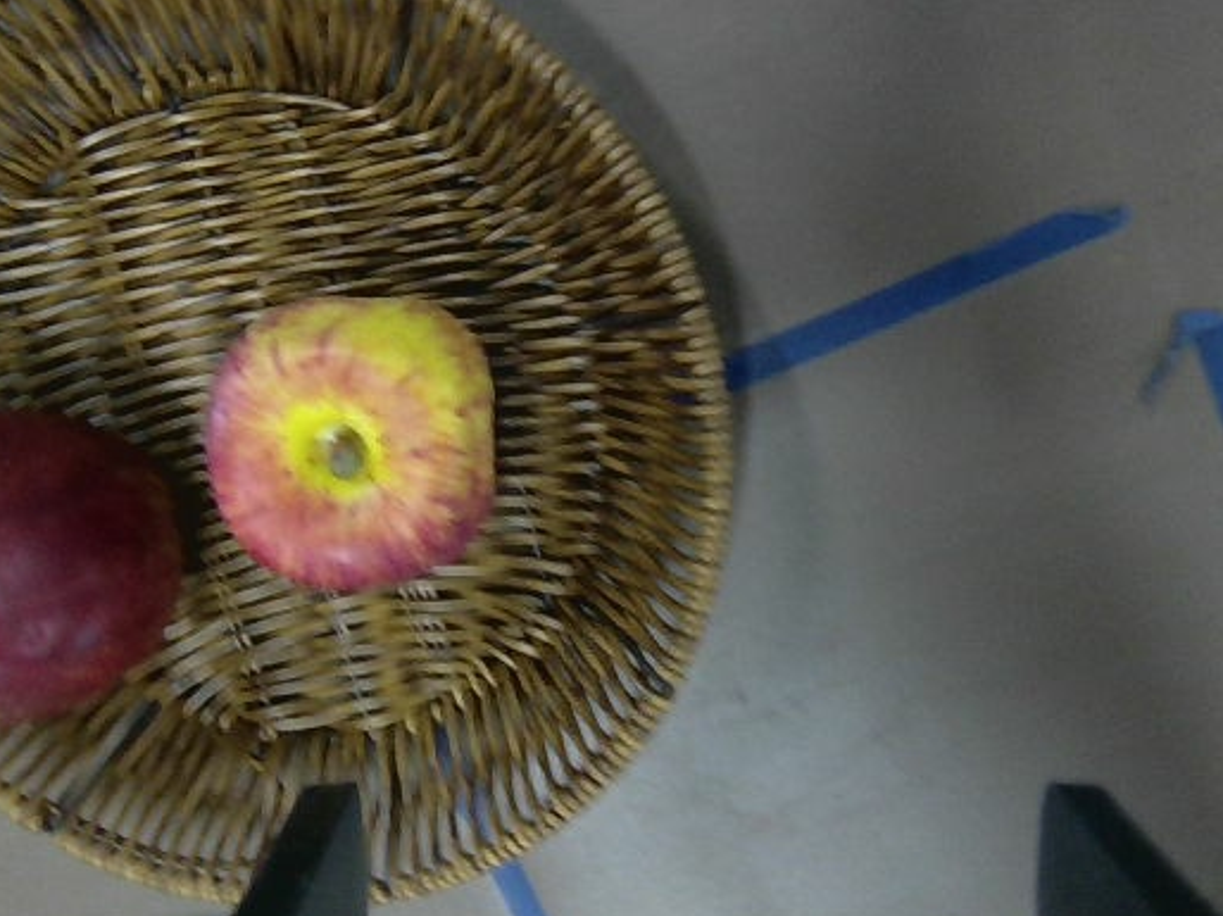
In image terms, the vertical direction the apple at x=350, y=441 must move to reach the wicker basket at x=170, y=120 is up.
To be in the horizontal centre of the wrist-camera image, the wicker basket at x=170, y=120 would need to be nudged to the right.
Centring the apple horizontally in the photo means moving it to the right.
